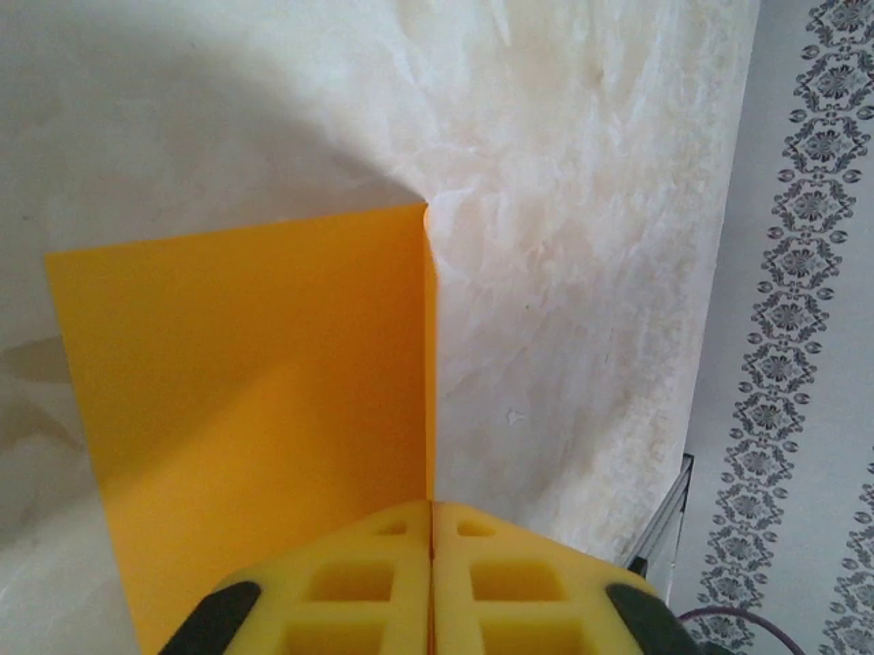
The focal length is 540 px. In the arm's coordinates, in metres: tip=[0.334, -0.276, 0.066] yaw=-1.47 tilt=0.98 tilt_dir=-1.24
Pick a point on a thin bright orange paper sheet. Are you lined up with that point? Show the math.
Thin bright orange paper sheet: at (253, 362)
Where the gripper would land if it went straight down: (255, 451)
Error right in the image ≈ 0.001 m
Error up in the image ≈ 0.021 m
Image right, in the arm's axes = (cos(yaw), sin(yaw)) = (cos(-1.47), sin(-1.47)) = (0.101, -0.995)
Image up, in the arm's axes = (-sin(yaw), cos(yaw)) = (0.995, 0.101)
Move = error right × image right + error up × image up = 0.001 × (0.101, -0.995) + 0.021 × (0.995, 0.101) = (0.021, 0.001) m
New position = tip + move = (0.334, -0.276) + (0.021, 0.001) = (0.355, -0.275) m
Length of the move = √(0.021² + 0.001²) = 0.021 m
Lined up (within 0.02 m)? 0.021 ≥ 0.02, so no
